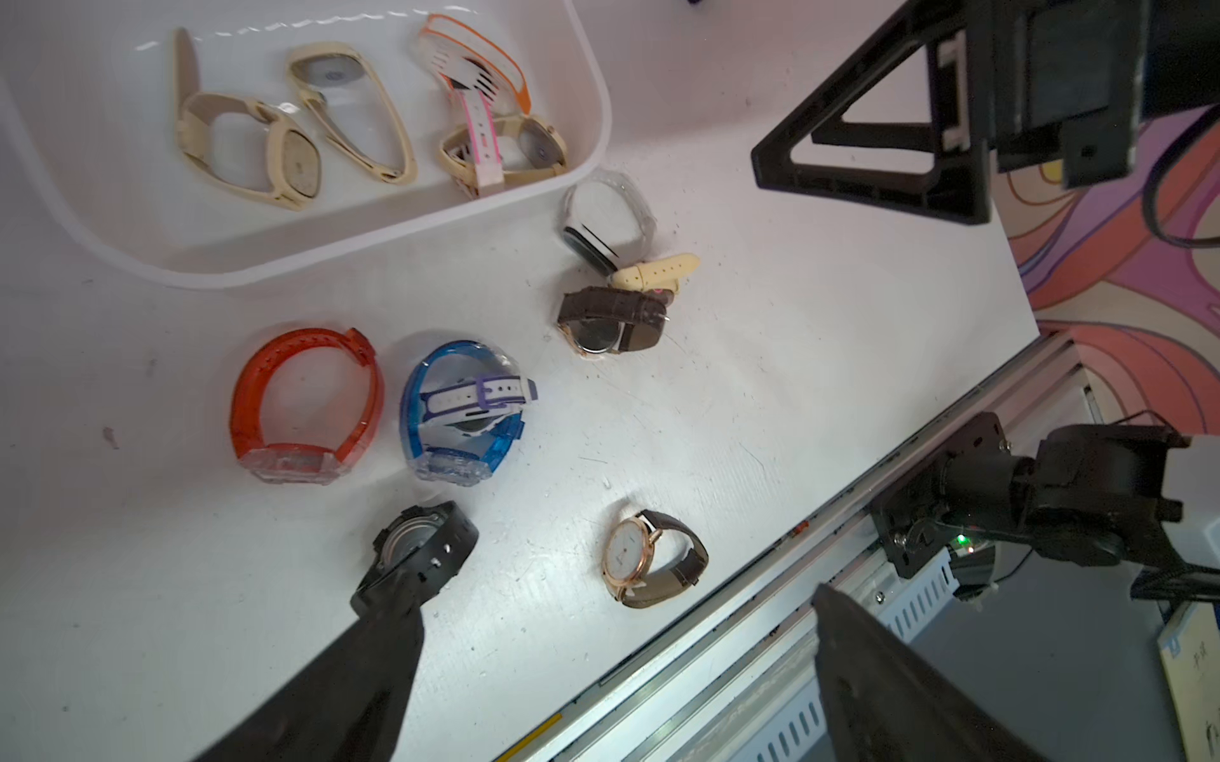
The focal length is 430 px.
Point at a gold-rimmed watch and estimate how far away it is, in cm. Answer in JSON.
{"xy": [667, 583], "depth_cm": 28.3}
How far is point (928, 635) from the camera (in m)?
0.375
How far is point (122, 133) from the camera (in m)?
0.212
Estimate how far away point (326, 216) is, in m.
0.243
